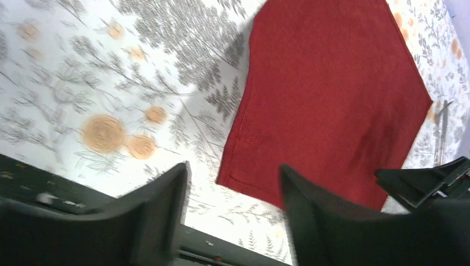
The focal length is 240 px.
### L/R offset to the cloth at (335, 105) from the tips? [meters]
My estimate is 0.18 m right.

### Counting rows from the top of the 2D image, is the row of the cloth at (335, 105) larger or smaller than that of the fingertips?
The row number is smaller for the cloth at (335, 105).

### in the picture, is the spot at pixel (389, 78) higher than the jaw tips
Yes.

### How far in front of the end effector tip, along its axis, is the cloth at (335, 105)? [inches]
The cloth at (335, 105) is 9 in ahead.

